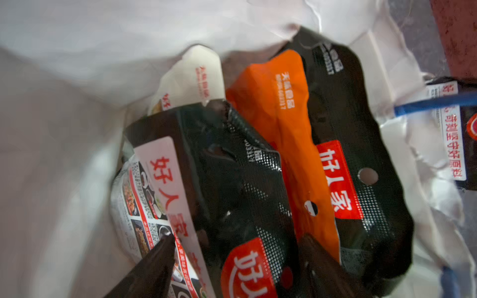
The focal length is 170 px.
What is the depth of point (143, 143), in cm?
8.5
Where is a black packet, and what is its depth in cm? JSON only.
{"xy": [234, 186], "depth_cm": 8.1}
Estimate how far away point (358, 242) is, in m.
0.102
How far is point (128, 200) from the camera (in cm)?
16.1
